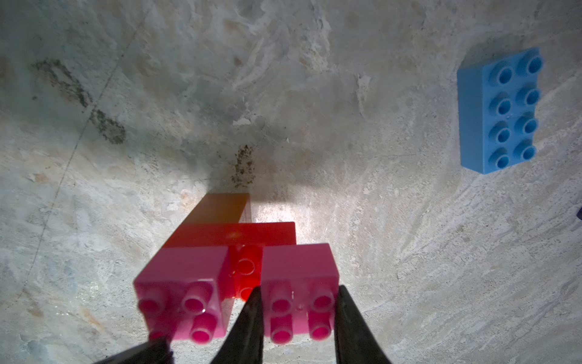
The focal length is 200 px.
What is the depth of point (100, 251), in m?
0.157
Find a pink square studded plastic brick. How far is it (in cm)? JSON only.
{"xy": [300, 277], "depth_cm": 7.9}
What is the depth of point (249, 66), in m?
0.123
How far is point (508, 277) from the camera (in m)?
0.191
